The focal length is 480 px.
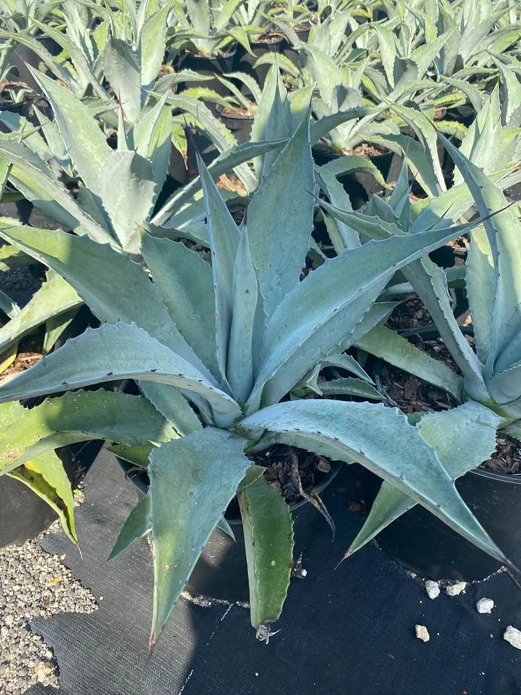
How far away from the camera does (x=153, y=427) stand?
0.86 metres

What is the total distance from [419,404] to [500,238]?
1.29ft

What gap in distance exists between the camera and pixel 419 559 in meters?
1.14

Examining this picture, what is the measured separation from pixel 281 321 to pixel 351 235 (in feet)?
1.54

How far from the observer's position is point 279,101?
134cm

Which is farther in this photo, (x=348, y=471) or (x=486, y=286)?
(x=348, y=471)

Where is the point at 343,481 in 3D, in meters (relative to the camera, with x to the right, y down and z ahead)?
(0.22, 0.35, 1.27)

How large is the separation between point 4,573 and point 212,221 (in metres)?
1.00

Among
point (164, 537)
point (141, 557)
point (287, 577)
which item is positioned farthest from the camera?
point (141, 557)

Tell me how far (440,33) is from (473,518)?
9.18 feet

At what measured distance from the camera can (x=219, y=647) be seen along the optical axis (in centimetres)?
106

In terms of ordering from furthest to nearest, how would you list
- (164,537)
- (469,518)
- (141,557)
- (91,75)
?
(91,75)
(141,557)
(164,537)
(469,518)

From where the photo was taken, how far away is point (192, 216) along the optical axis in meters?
1.38

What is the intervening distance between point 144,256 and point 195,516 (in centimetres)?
45

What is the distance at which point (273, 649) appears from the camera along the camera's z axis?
3.49ft

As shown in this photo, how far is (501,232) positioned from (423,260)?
256mm

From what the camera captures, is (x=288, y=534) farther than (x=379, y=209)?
No

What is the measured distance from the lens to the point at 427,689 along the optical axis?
3.35 feet

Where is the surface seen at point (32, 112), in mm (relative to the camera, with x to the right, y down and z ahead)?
(-977, -1010, 2057)

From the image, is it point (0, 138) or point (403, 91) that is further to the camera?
point (403, 91)

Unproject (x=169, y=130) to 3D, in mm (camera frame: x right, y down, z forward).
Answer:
(-262, -622, 1372)

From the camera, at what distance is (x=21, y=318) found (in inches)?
42.1

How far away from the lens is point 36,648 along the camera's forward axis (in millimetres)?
1045
